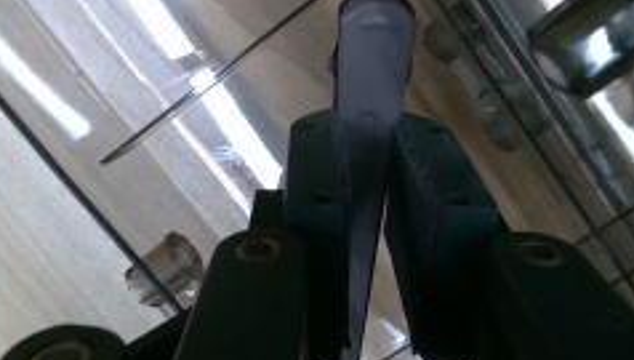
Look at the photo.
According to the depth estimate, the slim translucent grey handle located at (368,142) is 0.095m from the camera.
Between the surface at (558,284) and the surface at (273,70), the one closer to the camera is the surface at (558,284).
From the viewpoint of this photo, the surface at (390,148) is 0.095m away.
